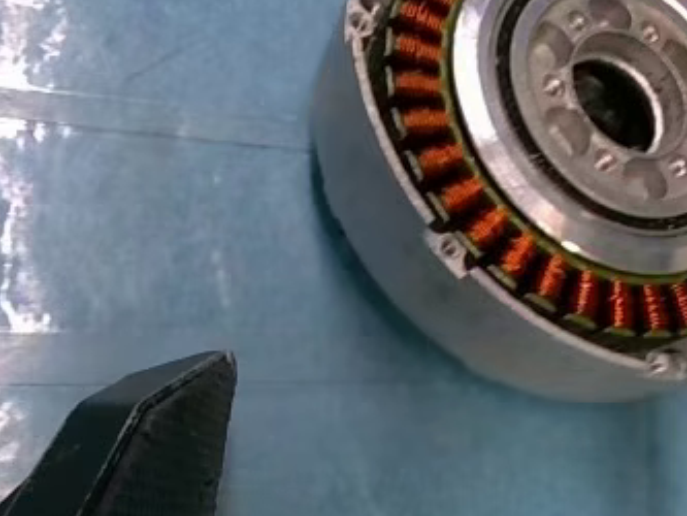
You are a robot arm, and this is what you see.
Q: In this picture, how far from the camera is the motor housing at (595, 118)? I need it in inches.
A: 5.2 inches
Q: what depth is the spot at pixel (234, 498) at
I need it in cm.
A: 11.9 centimetres
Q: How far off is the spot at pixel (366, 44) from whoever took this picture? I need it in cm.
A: 11.8 centimetres
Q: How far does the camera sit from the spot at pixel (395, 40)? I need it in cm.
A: 12.1 centimetres
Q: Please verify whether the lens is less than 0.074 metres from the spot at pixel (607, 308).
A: No
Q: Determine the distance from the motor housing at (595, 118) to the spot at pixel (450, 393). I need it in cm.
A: 5.1 centimetres
